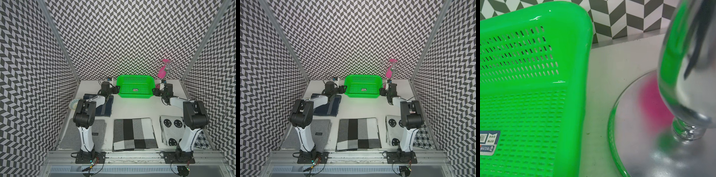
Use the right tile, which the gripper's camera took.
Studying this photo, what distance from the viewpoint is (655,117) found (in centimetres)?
20.2

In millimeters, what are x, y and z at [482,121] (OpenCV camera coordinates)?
(-189, 51, 237)

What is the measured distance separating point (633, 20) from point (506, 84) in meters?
0.228

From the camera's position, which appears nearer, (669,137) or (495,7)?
(669,137)

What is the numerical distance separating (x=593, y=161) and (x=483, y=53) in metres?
0.216

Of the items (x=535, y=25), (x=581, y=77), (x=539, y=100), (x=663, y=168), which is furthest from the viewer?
(x=539, y=100)

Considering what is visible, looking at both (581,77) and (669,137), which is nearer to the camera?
(581,77)

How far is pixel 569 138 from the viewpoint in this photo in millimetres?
113

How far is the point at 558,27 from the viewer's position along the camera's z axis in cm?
20.2

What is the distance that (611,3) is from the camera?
26.8 cm

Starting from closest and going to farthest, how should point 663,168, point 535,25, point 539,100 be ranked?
point 663,168, point 535,25, point 539,100

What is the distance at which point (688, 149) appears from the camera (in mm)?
177

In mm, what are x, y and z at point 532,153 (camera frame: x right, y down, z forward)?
(-85, 79, 201)

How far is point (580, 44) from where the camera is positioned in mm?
163

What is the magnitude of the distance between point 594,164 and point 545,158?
60 millimetres

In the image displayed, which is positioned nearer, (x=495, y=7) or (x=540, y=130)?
(x=540, y=130)

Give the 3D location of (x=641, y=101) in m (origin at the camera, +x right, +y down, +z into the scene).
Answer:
(0.047, 0.015, 0.216)

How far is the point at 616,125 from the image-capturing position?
20.5cm

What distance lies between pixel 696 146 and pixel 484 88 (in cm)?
31.2

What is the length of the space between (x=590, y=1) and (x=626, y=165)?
0.704ft

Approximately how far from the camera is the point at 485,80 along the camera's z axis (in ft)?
0.854

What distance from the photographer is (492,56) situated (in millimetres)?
230
